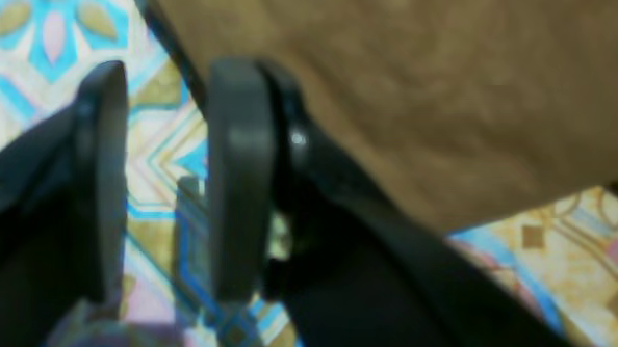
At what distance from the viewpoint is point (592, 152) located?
0.21 m

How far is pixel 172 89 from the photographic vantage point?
19.1cm

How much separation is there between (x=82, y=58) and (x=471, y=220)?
142 mm

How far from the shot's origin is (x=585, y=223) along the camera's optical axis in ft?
0.71

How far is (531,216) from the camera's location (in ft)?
0.70

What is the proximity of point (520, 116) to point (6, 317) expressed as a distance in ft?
0.56

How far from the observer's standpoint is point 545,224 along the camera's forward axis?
0.21m

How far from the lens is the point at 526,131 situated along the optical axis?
0.656ft

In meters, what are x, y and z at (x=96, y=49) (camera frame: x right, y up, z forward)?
(-0.075, 0.044, 0.186)

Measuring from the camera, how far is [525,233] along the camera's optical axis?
21.3 cm

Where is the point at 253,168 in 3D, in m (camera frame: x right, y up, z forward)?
(-0.009, 0.001, 0.093)

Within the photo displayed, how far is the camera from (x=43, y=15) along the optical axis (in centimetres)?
18.3

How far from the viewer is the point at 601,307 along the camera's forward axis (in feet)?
0.71

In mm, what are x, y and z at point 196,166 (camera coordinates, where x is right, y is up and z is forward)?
(-39, 2, 190)

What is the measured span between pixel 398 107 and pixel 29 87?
0.12m

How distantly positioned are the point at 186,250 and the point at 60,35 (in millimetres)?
88
